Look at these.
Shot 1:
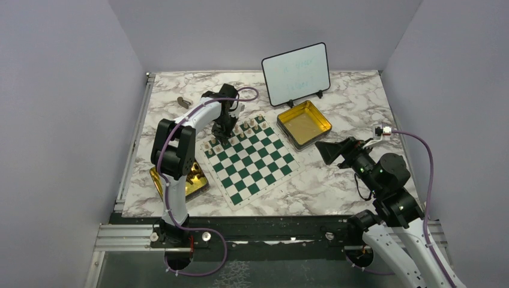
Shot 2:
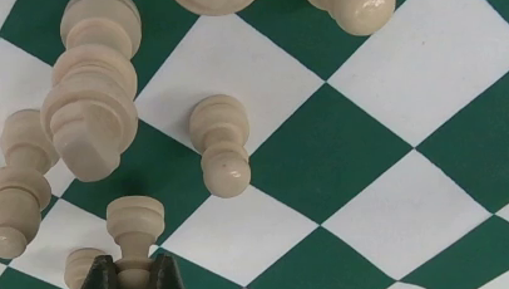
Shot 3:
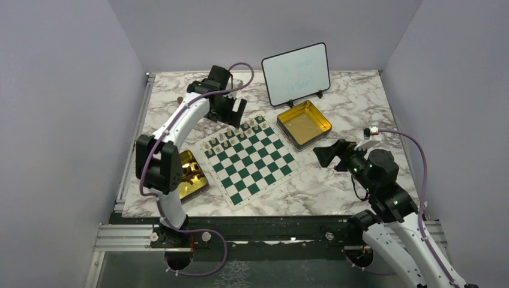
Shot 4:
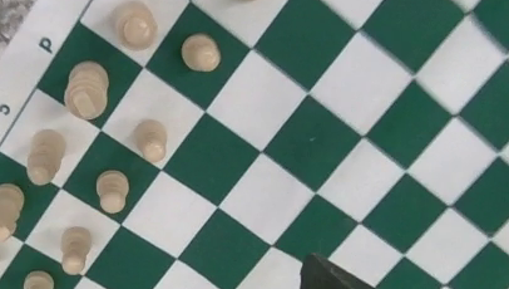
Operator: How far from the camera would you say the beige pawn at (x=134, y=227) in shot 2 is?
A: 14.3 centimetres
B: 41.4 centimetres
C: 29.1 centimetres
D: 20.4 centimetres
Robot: A: 14.3 centimetres
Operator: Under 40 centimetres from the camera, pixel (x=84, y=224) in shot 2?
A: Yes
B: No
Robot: A: Yes
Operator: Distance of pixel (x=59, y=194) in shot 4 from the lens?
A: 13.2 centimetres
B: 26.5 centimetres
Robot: B: 26.5 centimetres
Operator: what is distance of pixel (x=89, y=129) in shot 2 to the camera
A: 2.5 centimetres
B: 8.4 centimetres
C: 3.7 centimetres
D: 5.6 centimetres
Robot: B: 8.4 centimetres
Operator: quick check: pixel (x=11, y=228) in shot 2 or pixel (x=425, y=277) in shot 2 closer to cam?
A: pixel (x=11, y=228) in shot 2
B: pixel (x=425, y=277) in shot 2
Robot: A: pixel (x=11, y=228) in shot 2
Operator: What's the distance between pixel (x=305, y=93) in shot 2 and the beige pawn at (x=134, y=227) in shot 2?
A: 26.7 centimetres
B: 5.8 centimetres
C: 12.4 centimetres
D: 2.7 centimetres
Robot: B: 5.8 centimetres
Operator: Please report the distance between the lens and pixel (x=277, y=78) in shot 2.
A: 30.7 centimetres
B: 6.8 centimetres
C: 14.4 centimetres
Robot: C: 14.4 centimetres
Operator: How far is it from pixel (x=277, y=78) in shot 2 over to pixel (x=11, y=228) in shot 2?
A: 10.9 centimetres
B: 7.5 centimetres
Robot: B: 7.5 centimetres
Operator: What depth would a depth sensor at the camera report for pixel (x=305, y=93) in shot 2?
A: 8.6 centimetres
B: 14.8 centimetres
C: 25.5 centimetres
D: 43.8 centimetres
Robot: B: 14.8 centimetres
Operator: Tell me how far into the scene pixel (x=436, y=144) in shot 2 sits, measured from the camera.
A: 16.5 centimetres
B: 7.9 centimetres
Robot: A: 16.5 centimetres
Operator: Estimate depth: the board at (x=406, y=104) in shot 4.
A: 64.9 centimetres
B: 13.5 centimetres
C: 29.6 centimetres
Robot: C: 29.6 centimetres
